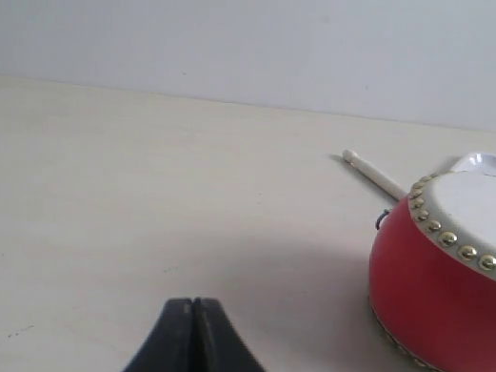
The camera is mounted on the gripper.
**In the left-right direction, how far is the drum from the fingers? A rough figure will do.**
6 inches to the right.

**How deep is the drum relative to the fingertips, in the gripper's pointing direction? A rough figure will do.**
6 inches.

